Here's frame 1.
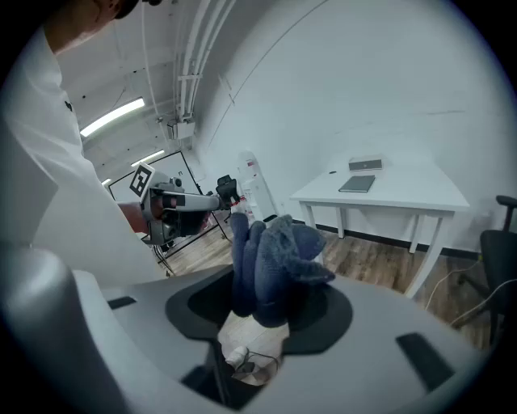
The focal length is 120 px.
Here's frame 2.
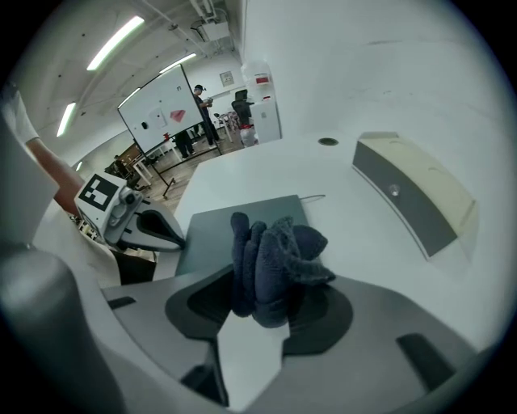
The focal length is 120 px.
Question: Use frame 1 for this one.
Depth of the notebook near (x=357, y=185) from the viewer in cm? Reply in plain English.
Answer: The notebook near (x=357, y=185) sits about 53.1 cm away.

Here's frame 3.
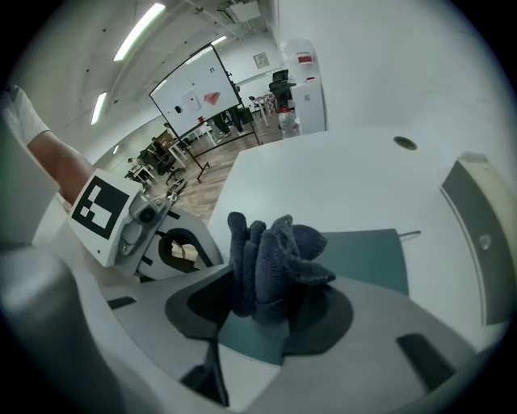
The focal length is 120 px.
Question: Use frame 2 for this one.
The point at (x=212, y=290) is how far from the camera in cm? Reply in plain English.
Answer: Estimated at 7.0 cm.

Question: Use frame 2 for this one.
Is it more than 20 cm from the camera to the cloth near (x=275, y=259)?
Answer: nope

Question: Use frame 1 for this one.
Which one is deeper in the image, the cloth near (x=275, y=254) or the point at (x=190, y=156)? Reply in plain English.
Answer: Looks like the point at (x=190, y=156).

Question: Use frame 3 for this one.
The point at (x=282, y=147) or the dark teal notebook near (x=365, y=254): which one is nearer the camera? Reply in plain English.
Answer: The dark teal notebook near (x=365, y=254) is closer to the camera.

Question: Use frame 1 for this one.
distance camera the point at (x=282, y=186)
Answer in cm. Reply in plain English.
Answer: Depth: 170.2 cm.

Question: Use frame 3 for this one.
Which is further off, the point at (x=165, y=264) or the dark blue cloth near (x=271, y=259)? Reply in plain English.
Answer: The point at (x=165, y=264) is deeper.

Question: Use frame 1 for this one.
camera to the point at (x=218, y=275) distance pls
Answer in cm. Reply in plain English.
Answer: Roughly 8.2 cm.

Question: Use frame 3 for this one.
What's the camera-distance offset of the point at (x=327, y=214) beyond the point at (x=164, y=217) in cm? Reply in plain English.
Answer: Close to 2.7 cm.

